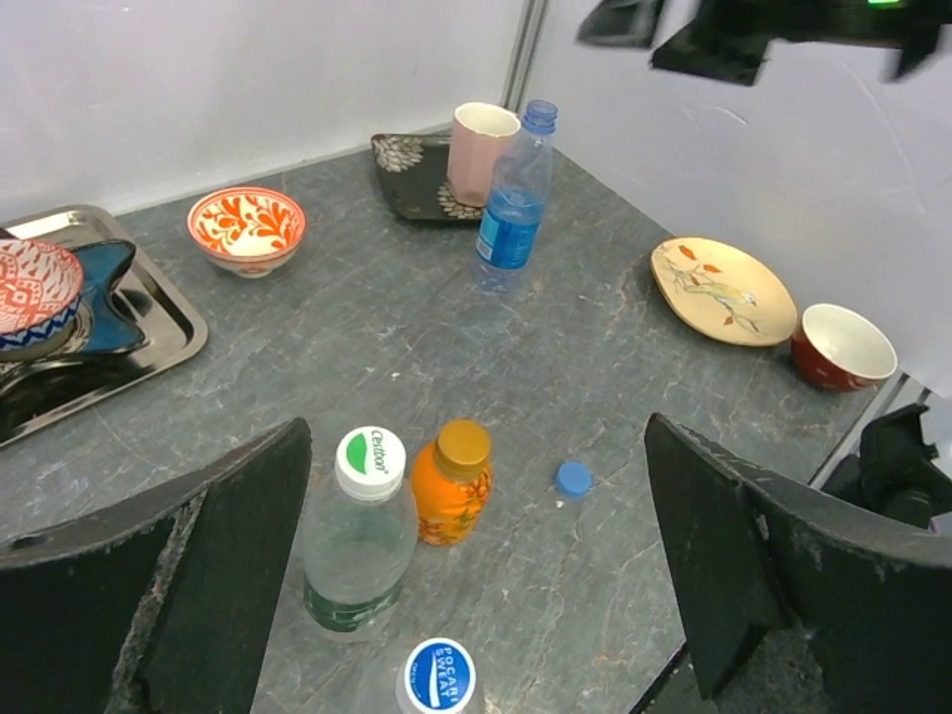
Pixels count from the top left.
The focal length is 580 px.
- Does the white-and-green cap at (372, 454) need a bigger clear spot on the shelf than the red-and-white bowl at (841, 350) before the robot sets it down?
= no
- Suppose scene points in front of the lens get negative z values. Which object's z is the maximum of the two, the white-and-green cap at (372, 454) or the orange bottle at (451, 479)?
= the white-and-green cap
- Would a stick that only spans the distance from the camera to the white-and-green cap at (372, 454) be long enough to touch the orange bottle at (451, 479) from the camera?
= no
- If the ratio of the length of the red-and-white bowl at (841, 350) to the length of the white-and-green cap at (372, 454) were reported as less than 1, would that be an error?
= yes
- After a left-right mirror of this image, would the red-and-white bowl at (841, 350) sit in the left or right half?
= left
